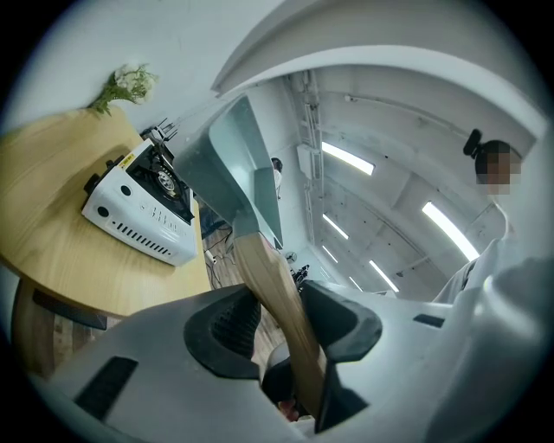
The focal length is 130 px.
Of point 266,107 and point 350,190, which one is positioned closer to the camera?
point 266,107

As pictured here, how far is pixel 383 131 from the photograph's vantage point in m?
1.445

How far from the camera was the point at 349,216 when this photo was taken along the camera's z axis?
420.1 centimetres

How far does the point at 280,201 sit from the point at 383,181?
3.110 meters

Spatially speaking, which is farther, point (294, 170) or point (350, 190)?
point (294, 170)

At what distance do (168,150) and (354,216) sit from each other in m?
5.242

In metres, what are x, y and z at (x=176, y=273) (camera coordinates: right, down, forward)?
(-0.263, 0.138, 0.272)

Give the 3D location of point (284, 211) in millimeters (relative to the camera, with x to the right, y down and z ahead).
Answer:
(213, -337, 4953)

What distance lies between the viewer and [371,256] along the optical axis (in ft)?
13.568

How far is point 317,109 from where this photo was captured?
1963mm

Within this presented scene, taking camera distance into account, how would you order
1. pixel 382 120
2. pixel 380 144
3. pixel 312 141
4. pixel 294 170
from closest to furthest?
pixel 382 120 → pixel 380 144 → pixel 312 141 → pixel 294 170

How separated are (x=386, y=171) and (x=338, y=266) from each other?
5.758m

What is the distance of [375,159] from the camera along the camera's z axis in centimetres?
207.3

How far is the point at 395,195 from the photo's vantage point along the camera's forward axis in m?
2.131

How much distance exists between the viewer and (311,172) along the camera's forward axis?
3465 millimetres

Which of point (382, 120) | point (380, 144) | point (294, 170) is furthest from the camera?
point (294, 170)

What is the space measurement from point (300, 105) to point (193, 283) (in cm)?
379.7

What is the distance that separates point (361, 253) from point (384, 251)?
1.361m

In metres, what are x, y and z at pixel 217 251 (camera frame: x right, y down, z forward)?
(-1.115, 0.568, 2.231)

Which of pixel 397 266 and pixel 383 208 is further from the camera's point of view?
pixel 397 266

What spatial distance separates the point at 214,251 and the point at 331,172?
142.49 inches

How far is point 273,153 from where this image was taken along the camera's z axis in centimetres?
322.5

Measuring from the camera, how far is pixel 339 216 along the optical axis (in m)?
4.779
